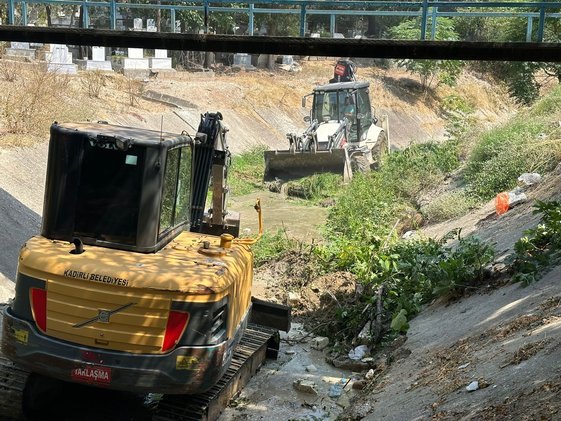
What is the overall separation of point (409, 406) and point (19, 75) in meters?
17.4

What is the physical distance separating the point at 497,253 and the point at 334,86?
12.3m

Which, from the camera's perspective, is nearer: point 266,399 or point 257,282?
point 266,399

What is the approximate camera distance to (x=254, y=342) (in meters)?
7.27

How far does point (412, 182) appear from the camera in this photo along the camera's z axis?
52.3 feet

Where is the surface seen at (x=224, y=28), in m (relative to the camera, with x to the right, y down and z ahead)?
(-3.82, -12.36, 40.16)

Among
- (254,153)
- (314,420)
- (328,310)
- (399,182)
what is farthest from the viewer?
(254,153)

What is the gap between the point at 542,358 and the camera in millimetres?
5059

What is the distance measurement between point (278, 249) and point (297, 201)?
5.92 m

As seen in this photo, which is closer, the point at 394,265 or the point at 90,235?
the point at 90,235

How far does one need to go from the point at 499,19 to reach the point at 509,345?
3652 centimetres

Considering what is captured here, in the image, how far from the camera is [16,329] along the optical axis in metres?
5.11

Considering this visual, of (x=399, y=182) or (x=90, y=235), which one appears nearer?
(x=90, y=235)

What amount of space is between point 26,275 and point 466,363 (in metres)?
4.17

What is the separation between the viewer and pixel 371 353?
7.59m

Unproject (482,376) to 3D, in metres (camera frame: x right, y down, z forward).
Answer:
(1.81, 1.48, 5.28)

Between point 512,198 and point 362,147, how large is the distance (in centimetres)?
892

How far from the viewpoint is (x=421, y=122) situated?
1469 inches

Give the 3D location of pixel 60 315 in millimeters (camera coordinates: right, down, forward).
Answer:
(-1880, 893, 5035)

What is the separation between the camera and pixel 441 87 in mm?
43000

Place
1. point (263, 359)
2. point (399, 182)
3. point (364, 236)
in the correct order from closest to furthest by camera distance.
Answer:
point (263, 359) < point (364, 236) < point (399, 182)

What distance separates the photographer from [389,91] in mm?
39500

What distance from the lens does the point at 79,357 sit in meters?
4.97
